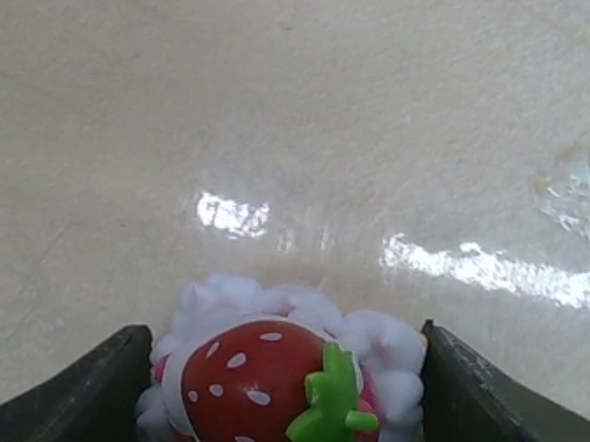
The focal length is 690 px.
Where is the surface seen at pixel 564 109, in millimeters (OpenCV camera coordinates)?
(62, -25, 159)

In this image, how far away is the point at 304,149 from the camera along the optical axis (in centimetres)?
16.4

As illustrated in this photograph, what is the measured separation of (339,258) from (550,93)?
6.2 centimetres

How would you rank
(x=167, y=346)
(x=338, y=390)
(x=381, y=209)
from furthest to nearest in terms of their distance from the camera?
1. (x=381, y=209)
2. (x=167, y=346)
3. (x=338, y=390)

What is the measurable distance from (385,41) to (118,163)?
0.071 meters

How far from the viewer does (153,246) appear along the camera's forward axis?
16.3cm

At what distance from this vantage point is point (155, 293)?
0.529 ft

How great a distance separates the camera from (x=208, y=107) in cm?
16.9

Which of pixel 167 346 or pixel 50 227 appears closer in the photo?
pixel 167 346

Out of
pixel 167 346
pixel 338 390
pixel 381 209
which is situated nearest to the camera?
pixel 338 390

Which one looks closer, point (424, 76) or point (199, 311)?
point (199, 311)

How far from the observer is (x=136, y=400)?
130 mm

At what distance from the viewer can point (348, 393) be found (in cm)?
10.9

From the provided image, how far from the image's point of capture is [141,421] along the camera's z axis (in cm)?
12.7

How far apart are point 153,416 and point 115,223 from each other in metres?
0.057

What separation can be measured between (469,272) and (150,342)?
72 mm

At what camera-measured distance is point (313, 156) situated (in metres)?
0.163

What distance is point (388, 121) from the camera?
0.163 metres

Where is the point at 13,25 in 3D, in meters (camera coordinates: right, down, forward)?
(-0.072, -0.050, 0.179)

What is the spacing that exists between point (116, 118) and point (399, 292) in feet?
0.264

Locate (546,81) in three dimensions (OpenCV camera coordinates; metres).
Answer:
(0.058, -0.032, 0.161)

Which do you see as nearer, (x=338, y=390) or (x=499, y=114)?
(x=338, y=390)

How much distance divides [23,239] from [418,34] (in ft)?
0.351
